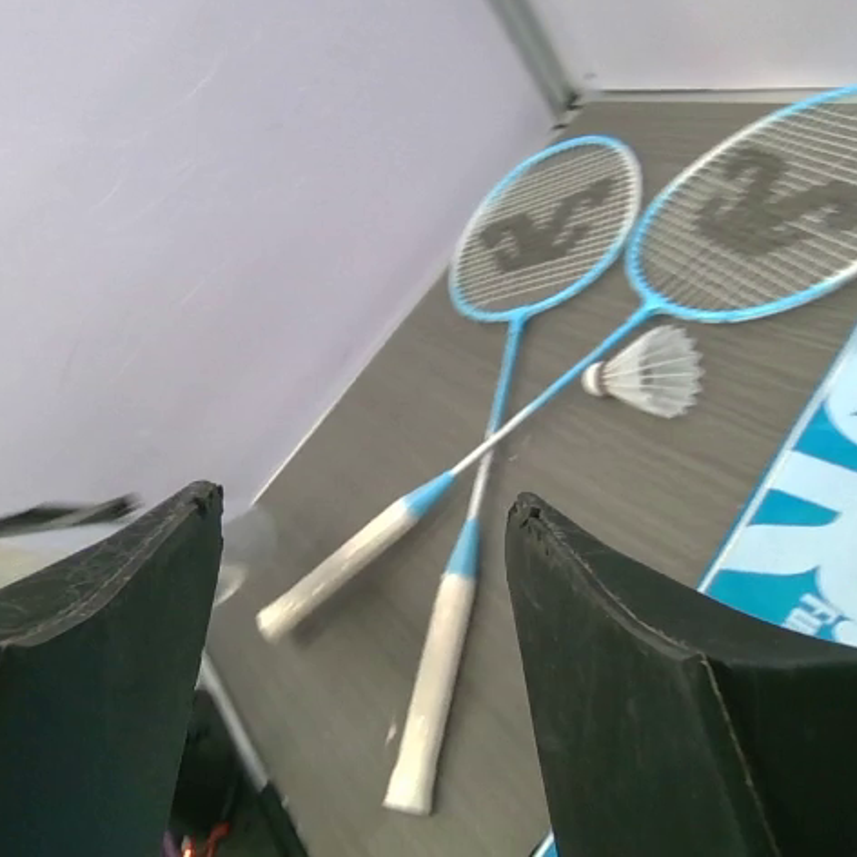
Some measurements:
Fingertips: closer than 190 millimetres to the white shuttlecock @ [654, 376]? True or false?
false
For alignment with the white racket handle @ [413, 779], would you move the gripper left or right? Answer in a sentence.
The white racket handle @ [413, 779] is positioned to the gripper's right.
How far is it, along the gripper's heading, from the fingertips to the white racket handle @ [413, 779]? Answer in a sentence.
The fingertips would draw even with the white racket handle @ [413, 779] after a forward move of 3.3 centimetres.
